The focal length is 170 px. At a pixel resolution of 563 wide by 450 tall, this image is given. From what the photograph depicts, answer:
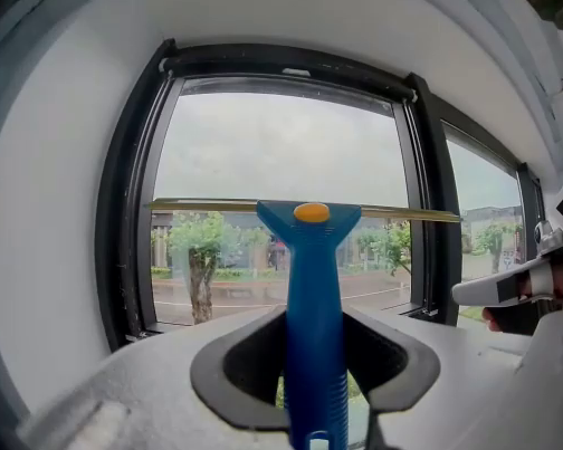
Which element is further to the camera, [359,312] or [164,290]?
[164,290]

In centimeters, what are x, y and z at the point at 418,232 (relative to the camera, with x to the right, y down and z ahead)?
(41.1, 2.4, 40.8)

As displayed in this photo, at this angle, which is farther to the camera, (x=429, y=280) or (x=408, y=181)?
(x=408, y=181)

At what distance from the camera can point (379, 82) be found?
0.378 metres

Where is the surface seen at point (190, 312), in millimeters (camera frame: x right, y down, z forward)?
(-247, 227, 402)

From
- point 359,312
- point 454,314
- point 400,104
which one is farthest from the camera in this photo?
point 400,104

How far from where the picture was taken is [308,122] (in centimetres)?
47.7

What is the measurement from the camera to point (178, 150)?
44.6cm

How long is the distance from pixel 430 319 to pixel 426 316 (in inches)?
0.97

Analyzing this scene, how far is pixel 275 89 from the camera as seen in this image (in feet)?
1.552

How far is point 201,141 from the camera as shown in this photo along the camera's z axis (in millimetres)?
454

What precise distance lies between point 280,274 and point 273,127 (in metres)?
0.422

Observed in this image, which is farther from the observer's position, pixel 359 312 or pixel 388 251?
pixel 388 251

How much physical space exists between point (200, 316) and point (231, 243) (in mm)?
214

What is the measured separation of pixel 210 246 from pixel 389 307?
552mm

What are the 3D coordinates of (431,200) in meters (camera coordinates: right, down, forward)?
(0.433, -0.074, 0.372)

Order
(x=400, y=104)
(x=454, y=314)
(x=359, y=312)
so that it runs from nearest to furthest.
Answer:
(x=359, y=312) → (x=454, y=314) → (x=400, y=104)

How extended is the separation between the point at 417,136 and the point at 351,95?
0.277 m

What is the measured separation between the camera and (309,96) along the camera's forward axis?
479mm

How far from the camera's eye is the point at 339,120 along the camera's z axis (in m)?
0.482

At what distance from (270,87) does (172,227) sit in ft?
1.706

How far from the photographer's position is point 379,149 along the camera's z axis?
0.481m

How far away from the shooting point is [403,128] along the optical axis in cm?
44.1
